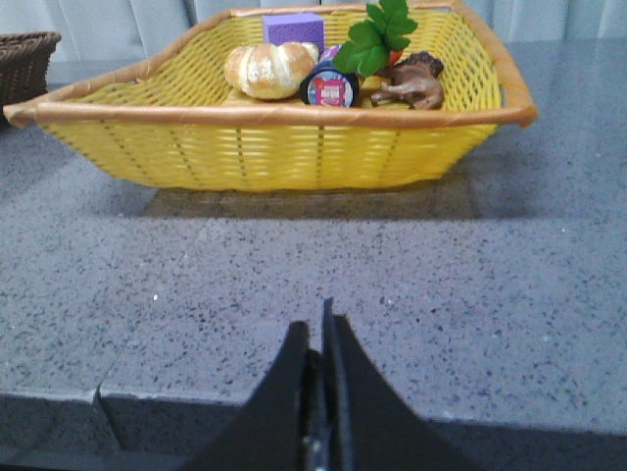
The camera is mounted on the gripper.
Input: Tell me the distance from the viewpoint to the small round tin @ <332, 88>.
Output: Somewhere near 0.419 m.
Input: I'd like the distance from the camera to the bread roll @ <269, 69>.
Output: 0.455 m, roughly.
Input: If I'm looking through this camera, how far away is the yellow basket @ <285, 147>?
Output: It's about 0.272 m away.
